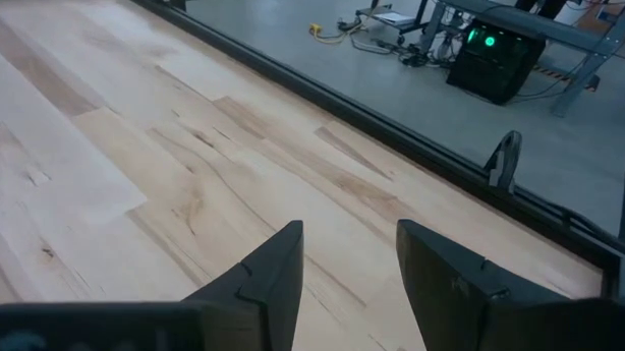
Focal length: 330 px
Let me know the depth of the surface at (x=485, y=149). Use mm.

1945 mm

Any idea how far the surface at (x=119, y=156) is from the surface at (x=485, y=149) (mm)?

2042 mm

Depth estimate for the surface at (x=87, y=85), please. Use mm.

382 mm

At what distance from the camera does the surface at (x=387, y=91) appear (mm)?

2323 mm

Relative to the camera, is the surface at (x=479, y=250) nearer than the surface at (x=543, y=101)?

yes

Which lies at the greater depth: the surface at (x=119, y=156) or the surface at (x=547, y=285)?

the surface at (x=119, y=156)

